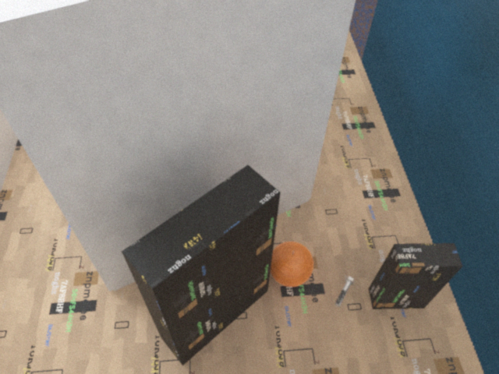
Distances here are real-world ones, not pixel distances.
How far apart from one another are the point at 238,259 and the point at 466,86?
852 millimetres

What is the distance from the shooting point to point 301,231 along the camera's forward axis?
83.5cm

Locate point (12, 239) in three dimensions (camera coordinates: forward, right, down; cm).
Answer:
(81.3, -45.2, 10.0)

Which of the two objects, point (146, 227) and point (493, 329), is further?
point (493, 329)

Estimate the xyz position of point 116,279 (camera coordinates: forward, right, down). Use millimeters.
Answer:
(729, -227, 158)

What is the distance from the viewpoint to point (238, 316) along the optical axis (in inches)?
28.64

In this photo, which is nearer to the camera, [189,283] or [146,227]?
[189,283]

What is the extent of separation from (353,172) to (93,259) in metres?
0.556

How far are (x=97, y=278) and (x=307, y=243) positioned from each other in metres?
0.392

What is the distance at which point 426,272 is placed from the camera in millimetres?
629

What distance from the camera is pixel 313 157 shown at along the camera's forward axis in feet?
2.507

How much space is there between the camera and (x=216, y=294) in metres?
0.587

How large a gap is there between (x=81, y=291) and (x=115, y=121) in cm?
39.8

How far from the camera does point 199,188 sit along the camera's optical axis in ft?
2.167

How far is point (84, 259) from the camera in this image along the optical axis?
79.0 cm

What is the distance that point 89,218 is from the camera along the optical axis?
0.582 m

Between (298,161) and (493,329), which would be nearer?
(298,161)

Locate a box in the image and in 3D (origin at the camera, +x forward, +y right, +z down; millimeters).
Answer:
(413,275), at (636, 244, 132)
